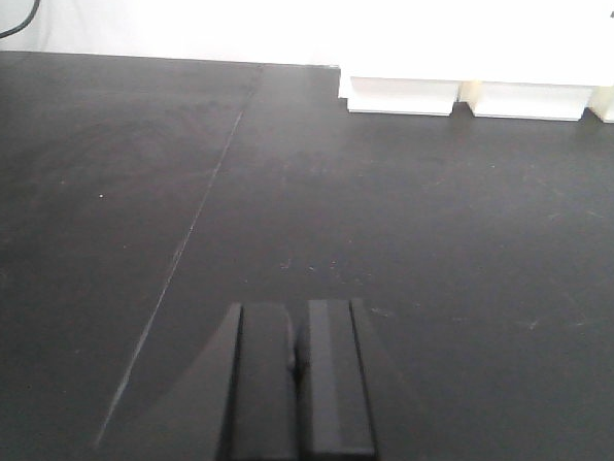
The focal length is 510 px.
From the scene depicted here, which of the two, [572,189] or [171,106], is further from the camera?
[171,106]

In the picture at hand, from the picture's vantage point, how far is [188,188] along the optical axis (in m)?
0.470

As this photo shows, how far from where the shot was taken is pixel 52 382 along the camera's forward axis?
28.7 centimetres

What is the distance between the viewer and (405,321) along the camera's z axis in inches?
13.25

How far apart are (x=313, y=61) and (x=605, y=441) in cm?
67.5

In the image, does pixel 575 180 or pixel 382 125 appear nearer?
pixel 575 180

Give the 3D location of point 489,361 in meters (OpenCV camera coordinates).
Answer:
(0.109, 0.078, 0.312)

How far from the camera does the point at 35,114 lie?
60.2 centimetres

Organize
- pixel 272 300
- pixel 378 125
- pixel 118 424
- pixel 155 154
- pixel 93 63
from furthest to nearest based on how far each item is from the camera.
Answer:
pixel 93 63, pixel 378 125, pixel 155 154, pixel 272 300, pixel 118 424

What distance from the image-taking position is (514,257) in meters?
0.400

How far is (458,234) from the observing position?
42.1cm

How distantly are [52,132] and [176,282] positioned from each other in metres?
0.315

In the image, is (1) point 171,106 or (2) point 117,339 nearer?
(2) point 117,339

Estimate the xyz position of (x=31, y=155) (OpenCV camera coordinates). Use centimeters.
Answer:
(-28.1, -7.7, 51.4)

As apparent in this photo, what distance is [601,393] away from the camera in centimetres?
29.8

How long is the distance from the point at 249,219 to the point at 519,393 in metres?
0.238

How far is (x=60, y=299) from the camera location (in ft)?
1.124

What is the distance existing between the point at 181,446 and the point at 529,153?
562 mm

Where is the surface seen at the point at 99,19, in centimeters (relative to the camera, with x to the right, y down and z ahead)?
(-32.9, -33.6, 79.5)

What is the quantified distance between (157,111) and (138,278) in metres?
0.324

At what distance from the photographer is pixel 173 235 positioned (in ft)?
1.336

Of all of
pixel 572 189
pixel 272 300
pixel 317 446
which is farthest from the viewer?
pixel 572 189

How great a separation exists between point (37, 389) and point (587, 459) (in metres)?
0.291
